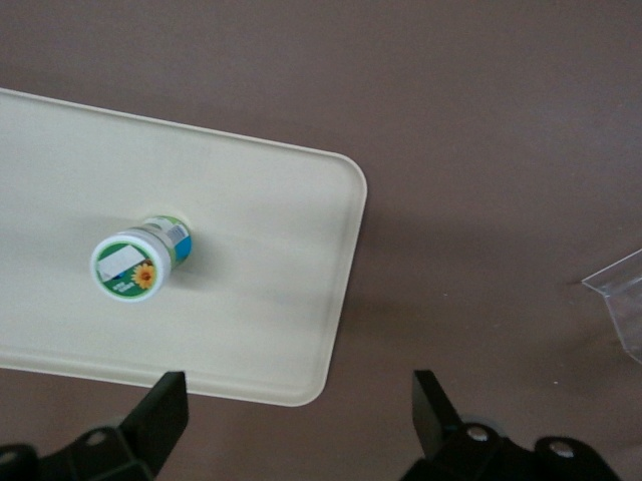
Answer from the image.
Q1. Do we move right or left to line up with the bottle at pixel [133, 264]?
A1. Left.

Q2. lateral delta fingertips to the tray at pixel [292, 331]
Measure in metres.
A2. Left by 0.026 m.

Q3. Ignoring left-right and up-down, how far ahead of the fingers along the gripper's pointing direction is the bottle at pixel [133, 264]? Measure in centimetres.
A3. Approx. 13.5 cm.

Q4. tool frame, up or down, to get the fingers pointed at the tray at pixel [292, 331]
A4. Down.

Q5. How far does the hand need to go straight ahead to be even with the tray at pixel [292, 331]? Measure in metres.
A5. Approx. 0.237 m.

